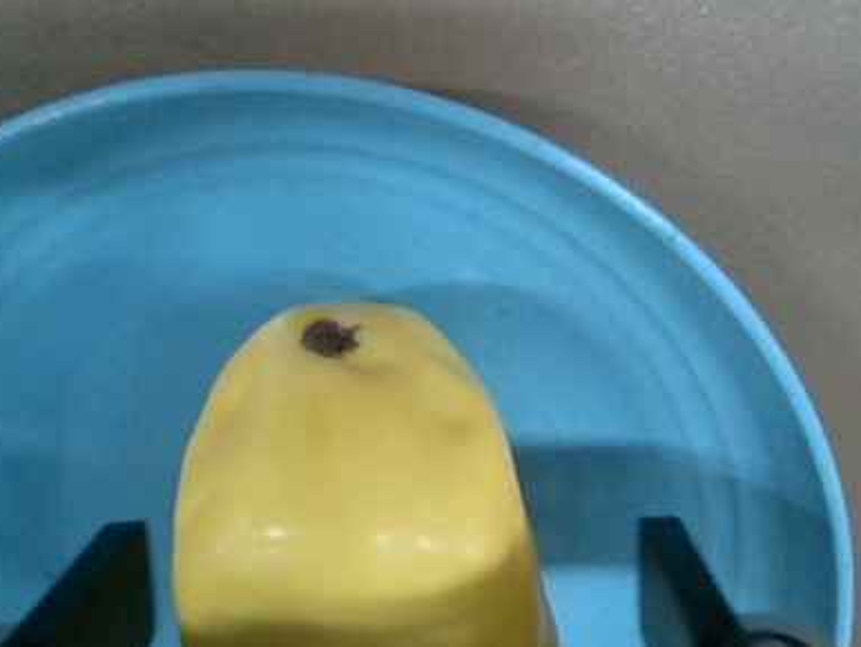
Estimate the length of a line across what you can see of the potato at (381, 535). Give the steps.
Actual span ≈ 4.7 cm
Edges: (175, 535), (531, 535)
Span in the image = 531 - 175 = 356 px
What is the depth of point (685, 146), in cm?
15.3
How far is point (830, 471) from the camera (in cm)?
13.7
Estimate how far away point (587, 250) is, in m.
0.15
